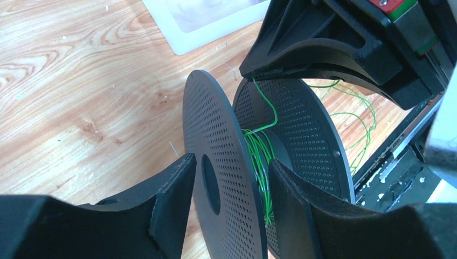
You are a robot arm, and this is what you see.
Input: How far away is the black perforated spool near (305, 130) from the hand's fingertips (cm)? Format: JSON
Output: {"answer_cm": 5.8}
